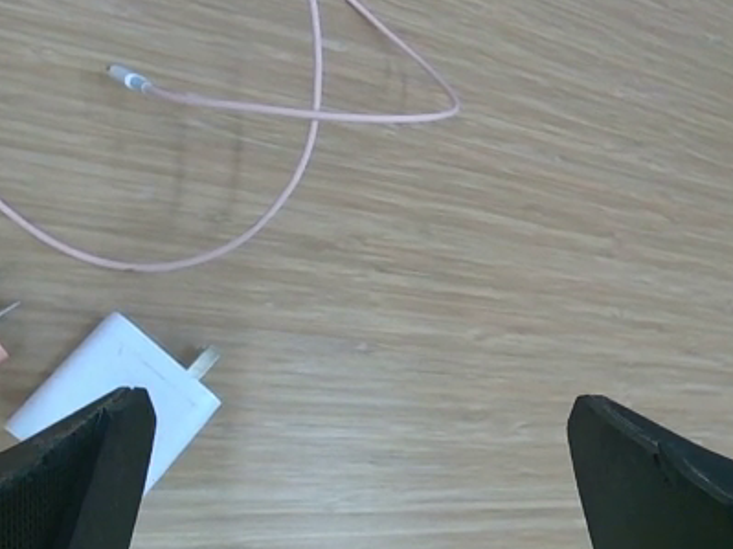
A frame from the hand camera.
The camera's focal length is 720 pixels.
Next, the distance between the surface at 142,221 and the surface at 57,210. (Unit: centimetres) Leave out the unit. Answer: 3.3
Next, the distance between the surface at 520,360 and the surface at 338,278. (Unit: centimetres) Leave out the unit. Answer: 11.2
Next, the distance between the surface at 83,235 and the surface at 291,61. (Unit: centimetres) Leave out the unit. Answer: 12.7
Where along the depth axis is the surface at 291,61, counting from the camera? (Unit: centimetres) Leave out the unit. Answer: 34.5
